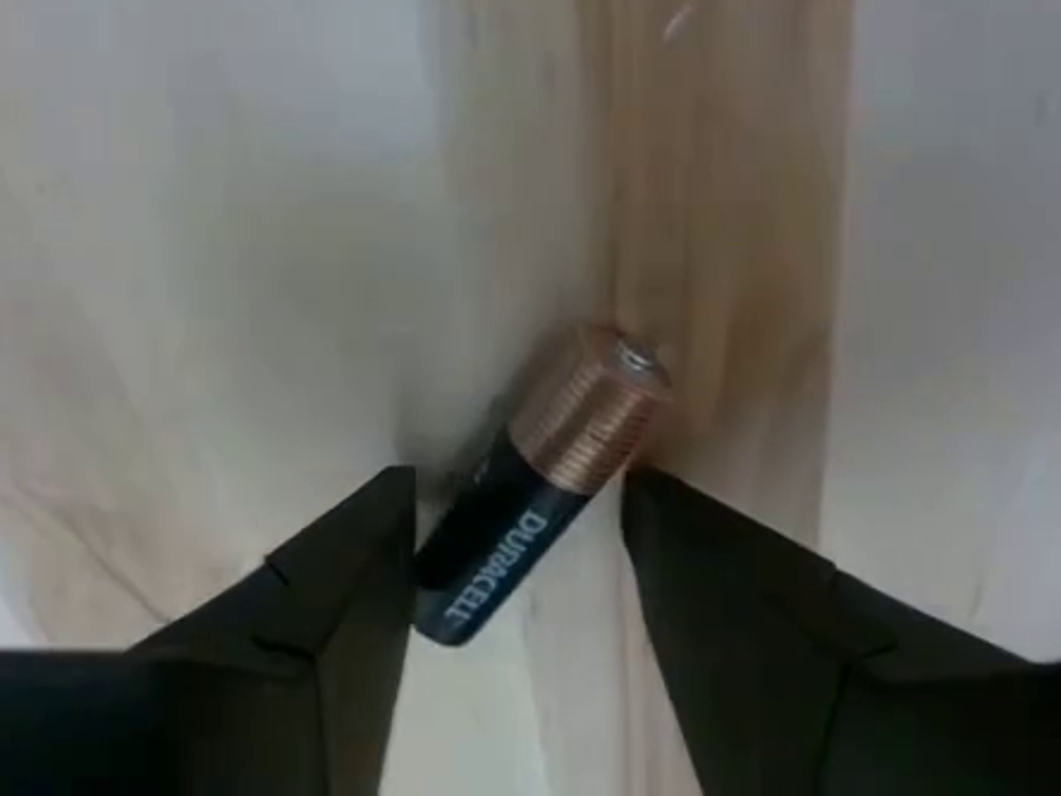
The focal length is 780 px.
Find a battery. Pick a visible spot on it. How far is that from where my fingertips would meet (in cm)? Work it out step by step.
Where the fingertips would meet: pixel (533, 509), depth ≈ 11.0 cm
Battery: pixel (574, 433), depth ≈ 8.5 cm
Forward = object depth - fingertip depth = 8.5 - 11.0 = -2.5 cm
Right of the fingertips ≈ 0.2 cm
Down from the fingertips ≈ -1.2 cm
Straight-line distance = sqrt(forward^2 + right^2 + down^2) = sqrt((-2.5)^2 + 0.2^2 + (-1.2)^2) = 2.8 cm
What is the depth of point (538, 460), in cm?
8.7
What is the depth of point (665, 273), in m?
0.081
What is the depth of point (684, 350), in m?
0.085
